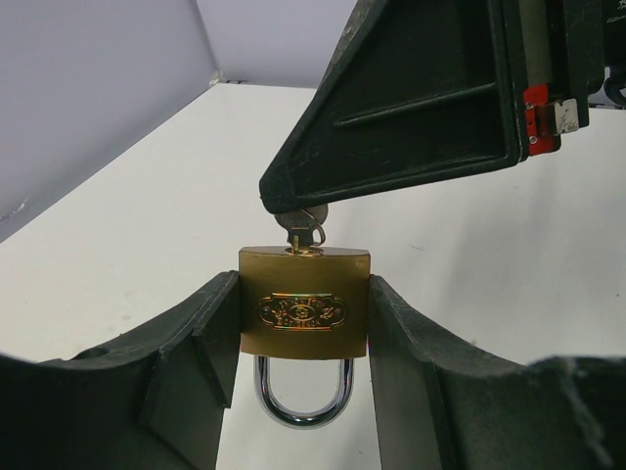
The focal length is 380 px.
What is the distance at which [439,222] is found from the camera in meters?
0.384

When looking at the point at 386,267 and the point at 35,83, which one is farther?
the point at 35,83

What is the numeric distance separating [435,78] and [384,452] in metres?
0.113

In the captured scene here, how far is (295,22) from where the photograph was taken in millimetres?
655

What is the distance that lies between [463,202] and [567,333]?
163 mm

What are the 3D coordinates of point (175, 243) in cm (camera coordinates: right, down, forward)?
(-15.9, 0.5, 42.8)

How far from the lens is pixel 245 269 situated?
0.448 ft

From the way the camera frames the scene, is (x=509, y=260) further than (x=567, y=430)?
Yes

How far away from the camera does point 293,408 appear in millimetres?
277

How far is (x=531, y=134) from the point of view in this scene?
0.114 meters

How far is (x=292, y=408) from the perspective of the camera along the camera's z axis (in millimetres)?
277

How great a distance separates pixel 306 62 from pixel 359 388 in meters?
0.608

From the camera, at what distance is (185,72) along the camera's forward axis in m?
0.732

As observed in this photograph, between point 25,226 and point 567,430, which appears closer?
point 567,430

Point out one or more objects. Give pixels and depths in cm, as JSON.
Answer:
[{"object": "brass padlock", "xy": [304, 315], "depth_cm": 13.4}, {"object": "key", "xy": [301, 227], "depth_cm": 13.9}]

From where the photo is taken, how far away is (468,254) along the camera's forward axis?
0.350 metres

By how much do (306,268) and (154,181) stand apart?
46.1cm

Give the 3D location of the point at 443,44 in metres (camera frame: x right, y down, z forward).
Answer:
(0.039, -0.059, 0.116)
